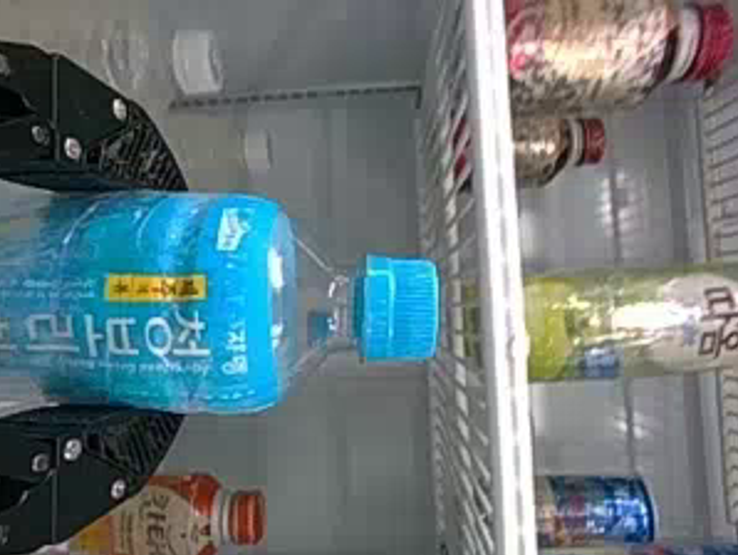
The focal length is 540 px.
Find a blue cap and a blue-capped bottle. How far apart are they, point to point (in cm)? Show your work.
Blue cap: at (397, 286), depth ≈ 16.0 cm
Blue-capped bottle: at (154, 301), depth ≈ 13.6 cm
Difference in the image plane ≈ 6.3 cm
Depth difference = 16.0 - 13.6 = 2.4 cm
Straight-line distance = sqrt(difference in the image plane^2 + depth difference^2) = sqrt(6.3^2 + 2.4^2) = 6.7 cm
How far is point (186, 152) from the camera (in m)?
0.39
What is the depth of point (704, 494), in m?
0.54
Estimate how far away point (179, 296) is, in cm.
13.5
